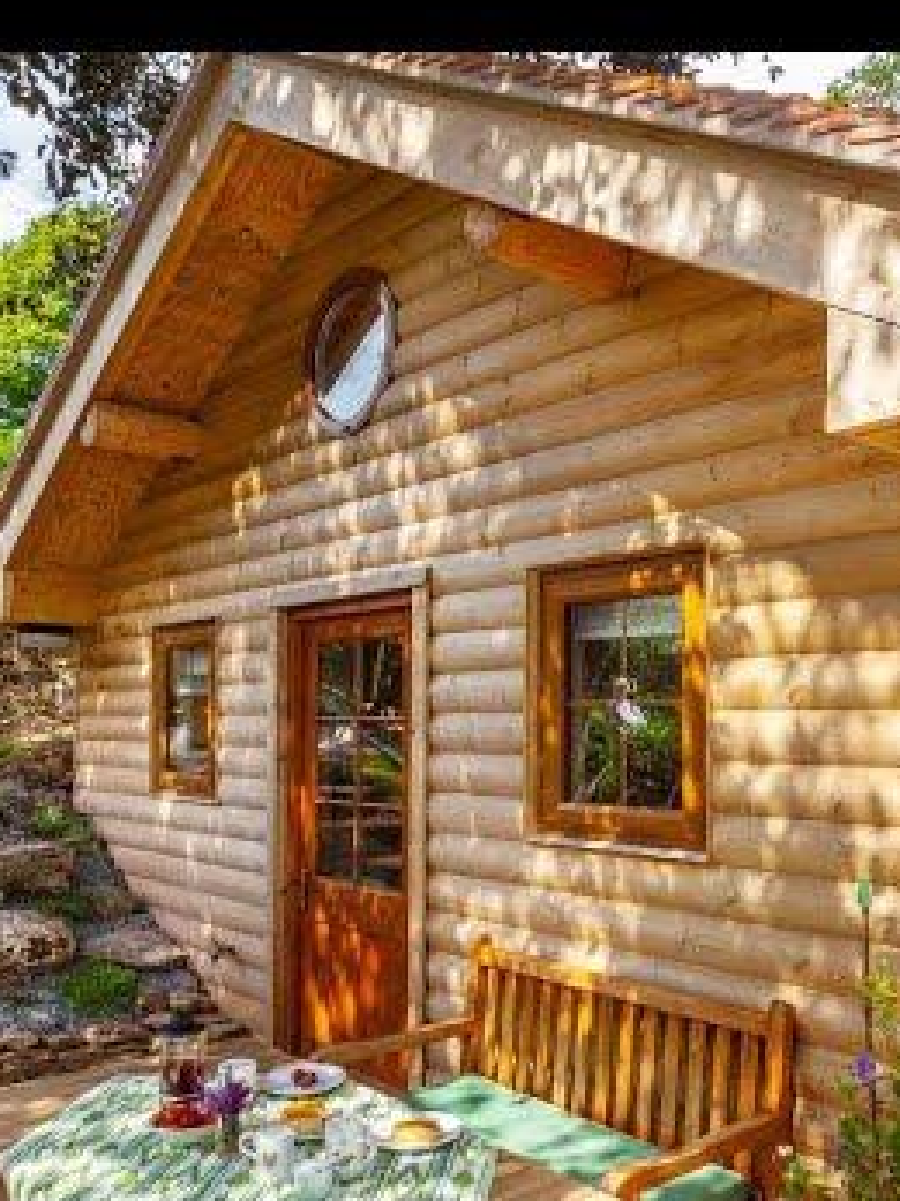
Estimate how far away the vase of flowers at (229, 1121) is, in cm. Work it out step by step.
Edge pixels: (233, 1076), (217, 1152)
True size ~ 20.5 cm
Apparent size = sqrt((233 - 217)**2 + (1152 - 1076)**2) = 78 px
Focal length ~ 1080 px
Depth = focal length * true size / apparent size = 1080 * 20.5 / 78 = 283.8 cm
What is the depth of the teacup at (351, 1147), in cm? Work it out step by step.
Edge pixels: (346, 1106), (346, 1179)
True size ~ 18.7 cm
Apparent size = 1179 - 1106 = 73 px
Depth = focal length * true size / apparent size = 1080 * 18.7 / 73 = 276.7 cm
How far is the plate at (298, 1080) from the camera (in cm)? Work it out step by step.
Edge pixels: (259, 1080), (347, 1075)
True size ~ 26.3 cm
Apparent size = sqrt((347 - 259)**2 + (1080 - 1075)**2) = 88 px
Depth = focal length * true size / apparent size = 1080 * 26.3 / 88 = 322.8 cm
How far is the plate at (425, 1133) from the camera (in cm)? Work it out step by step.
Edge pixels: (378, 1139), (460, 1129)
True size ~ 22.1 cm
Apparent size = sqrt((460 - 378)**2 + (1139 - 1129)**2) = 83 px
Depth = focal length * true size / apparent size = 1080 * 22.1 / 83 = 287.6 cm
